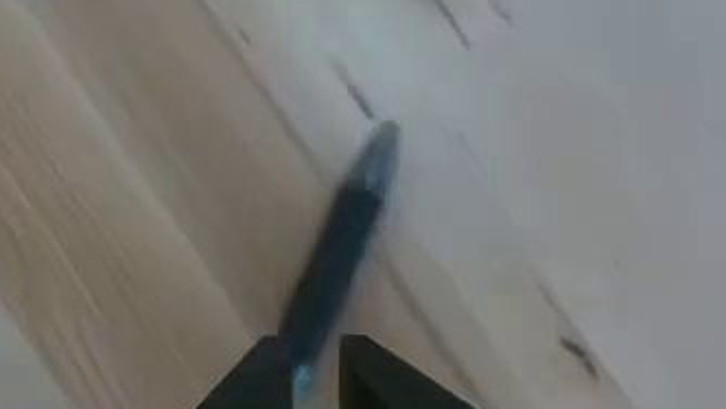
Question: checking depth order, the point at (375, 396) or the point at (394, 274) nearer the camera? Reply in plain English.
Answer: Between the point at (375, 396) and the point at (394, 274), the one more in the foreground is the point at (375, 396).

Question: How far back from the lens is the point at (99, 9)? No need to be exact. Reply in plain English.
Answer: The depth of the point at (99, 9) is 0.16 m.

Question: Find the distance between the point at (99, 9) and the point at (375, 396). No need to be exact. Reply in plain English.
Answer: The actual distance between the point at (99, 9) and the point at (375, 396) is close to 0.12 m.

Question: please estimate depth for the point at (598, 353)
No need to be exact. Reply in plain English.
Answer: The camera sees the point at (598, 353) at a depth of 0.17 m.

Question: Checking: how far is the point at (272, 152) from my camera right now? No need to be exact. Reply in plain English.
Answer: The image puts the point at (272, 152) at a depth of 0.16 m.

